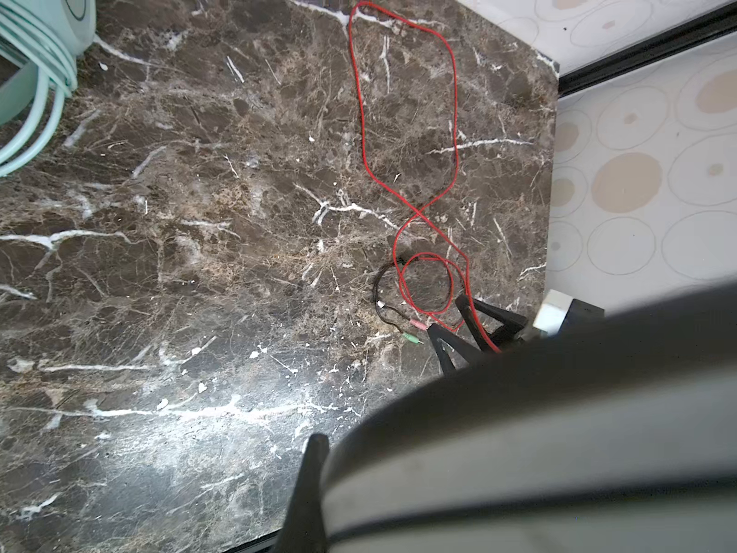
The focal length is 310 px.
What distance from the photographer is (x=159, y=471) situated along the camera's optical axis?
0.996 feet

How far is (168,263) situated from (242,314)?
0.091 meters

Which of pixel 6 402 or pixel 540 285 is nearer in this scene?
pixel 6 402

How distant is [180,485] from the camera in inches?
12.46

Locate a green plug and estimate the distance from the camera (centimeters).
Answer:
[412, 339], 48.9 centimeters

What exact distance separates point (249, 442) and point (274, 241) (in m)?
0.225

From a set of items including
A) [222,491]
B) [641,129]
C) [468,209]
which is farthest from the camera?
[641,129]

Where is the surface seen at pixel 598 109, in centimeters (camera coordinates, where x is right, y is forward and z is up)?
(46.1, 68.3, 31.7)

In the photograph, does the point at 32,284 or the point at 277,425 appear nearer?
the point at 32,284

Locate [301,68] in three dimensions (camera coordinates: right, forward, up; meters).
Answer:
(-0.081, 0.361, 0.230)

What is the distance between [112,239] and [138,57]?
0.162m

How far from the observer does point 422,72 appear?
465 millimetres

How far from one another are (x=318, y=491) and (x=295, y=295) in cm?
31.9

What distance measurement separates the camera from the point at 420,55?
0.462 metres

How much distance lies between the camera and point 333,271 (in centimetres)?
40.4

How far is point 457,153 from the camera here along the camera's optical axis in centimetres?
51.6

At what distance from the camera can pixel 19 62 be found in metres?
0.216

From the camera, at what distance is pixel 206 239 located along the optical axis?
1.031 ft
